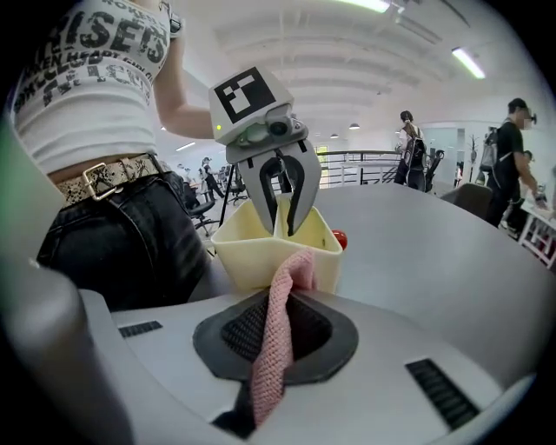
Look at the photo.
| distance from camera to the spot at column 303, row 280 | 0.10 m. |
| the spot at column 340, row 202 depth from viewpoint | 0.42 m. |
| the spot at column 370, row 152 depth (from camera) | 2.74 m. |
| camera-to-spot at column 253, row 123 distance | 0.12 m. |
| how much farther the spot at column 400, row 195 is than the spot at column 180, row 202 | 0.21 m. |
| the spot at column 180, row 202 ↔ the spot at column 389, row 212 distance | 0.50 m. |
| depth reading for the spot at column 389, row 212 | 0.31 m. |
